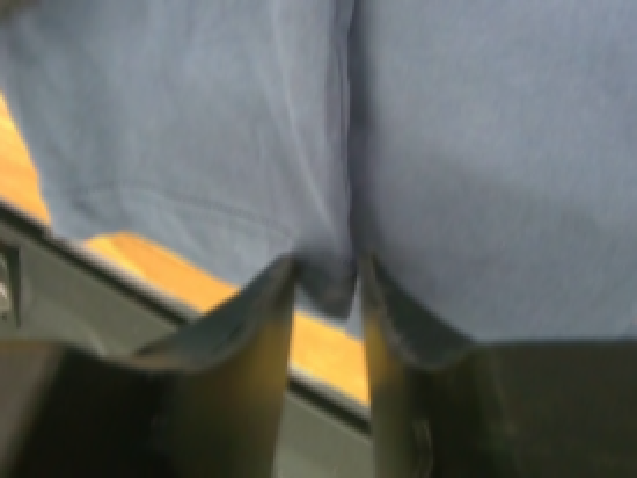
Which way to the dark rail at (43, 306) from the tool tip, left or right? left
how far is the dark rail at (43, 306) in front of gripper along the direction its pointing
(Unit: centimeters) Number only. 4.9
